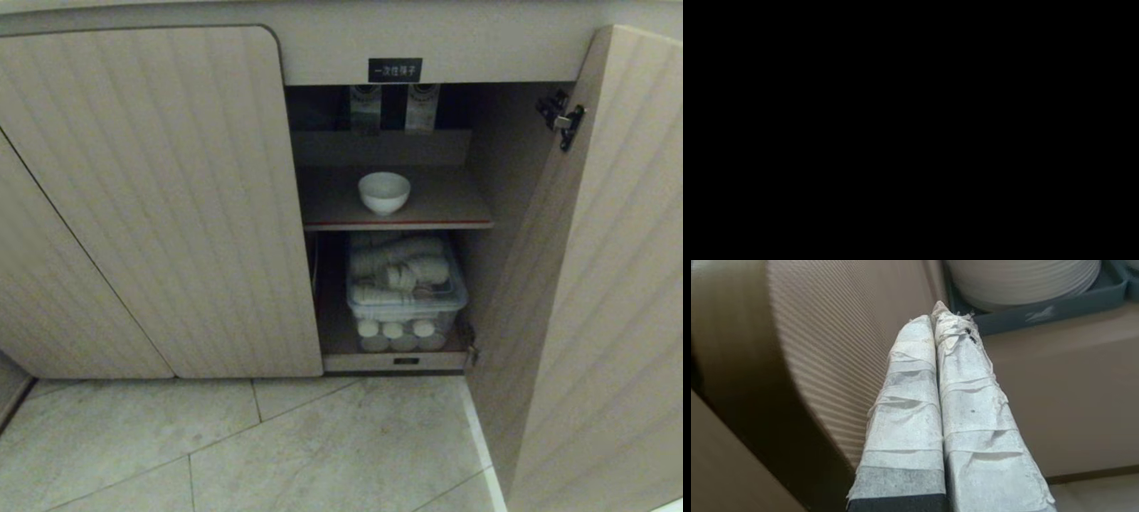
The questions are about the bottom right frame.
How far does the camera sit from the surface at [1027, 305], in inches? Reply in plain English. The surface at [1027, 305] lies at roughly 26.4 in from the camera.
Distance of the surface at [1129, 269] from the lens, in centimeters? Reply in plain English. From where the picture was taken, the surface at [1129, 269] is about 68.7 cm away.
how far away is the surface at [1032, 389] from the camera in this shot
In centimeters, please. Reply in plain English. The camera sees the surface at [1032, 389] at a depth of 70.7 cm.
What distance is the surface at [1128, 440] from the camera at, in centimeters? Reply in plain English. From the viewpoint of this photo, the surface at [1128, 440] is 82.4 cm away.
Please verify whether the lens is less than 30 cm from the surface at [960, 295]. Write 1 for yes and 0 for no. 0
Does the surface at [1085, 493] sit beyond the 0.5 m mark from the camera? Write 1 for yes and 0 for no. 1
